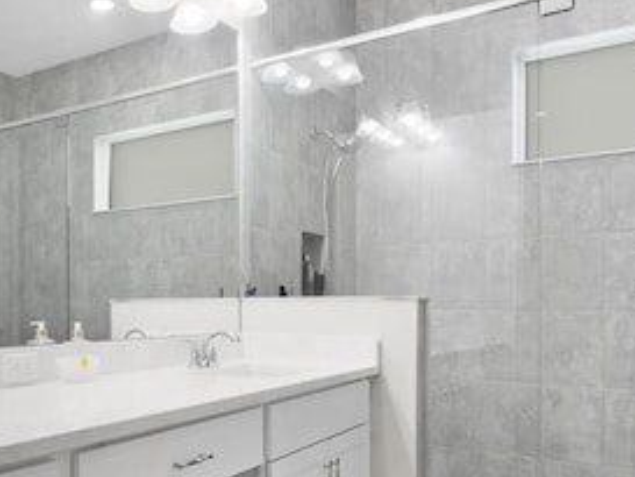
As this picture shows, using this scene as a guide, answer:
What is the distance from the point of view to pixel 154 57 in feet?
7.43

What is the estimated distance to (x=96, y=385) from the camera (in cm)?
173

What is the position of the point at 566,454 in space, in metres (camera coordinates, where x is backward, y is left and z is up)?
(-2.83, -0.89, -0.82)

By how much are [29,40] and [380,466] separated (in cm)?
170

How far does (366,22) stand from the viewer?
12.4 ft

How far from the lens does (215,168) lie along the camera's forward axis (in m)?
2.52

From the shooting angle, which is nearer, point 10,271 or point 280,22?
point 10,271

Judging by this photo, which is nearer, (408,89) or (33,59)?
(33,59)

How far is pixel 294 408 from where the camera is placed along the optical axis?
1.81 m

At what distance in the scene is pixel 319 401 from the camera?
1967 mm

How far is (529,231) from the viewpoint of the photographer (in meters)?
2.57

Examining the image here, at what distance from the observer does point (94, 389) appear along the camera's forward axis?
162cm

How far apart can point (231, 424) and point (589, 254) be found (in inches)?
64.2

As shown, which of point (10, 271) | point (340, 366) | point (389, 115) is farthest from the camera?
point (389, 115)

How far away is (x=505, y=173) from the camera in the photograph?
261 centimetres

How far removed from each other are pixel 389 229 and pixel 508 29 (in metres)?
0.73

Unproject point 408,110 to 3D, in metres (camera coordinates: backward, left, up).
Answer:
(-2.69, -0.29, 0.43)

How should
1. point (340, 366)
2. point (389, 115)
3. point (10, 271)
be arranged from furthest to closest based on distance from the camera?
point (389, 115) > point (340, 366) > point (10, 271)

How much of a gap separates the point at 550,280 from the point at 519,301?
0.49 feet

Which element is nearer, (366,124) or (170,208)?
(170,208)

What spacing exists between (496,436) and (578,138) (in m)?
1.07

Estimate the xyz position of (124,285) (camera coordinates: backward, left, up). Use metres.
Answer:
(-2.07, 0.58, -0.14)

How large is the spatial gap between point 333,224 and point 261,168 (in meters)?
0.34
